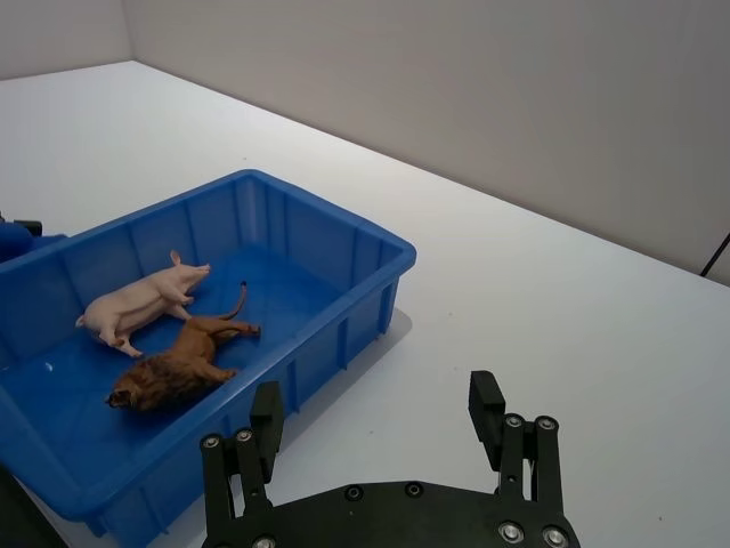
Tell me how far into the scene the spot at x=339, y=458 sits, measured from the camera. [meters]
0.265 m
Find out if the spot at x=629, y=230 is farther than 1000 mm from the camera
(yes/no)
no
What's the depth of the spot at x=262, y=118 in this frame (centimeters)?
66.5 cm
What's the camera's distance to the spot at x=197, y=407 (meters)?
0.204 m
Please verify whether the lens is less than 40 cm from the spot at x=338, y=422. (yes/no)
yes
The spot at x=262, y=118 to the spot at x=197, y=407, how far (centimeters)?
55.1 cm
